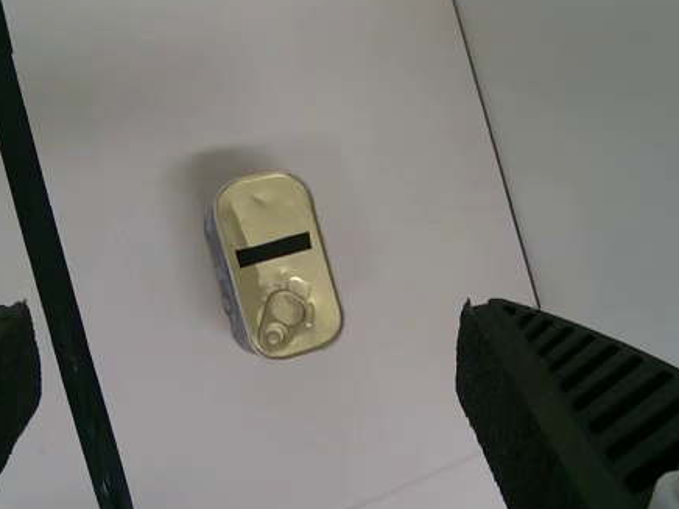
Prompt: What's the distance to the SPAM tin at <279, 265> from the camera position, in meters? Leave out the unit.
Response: 0.332

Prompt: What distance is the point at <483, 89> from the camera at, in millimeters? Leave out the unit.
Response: 454

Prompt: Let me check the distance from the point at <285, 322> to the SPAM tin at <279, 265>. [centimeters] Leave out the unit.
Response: 3.1

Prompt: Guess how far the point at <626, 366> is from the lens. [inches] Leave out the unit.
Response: 3.6

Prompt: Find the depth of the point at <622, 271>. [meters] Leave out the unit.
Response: 0.385

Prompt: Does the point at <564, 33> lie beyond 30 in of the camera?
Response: No.

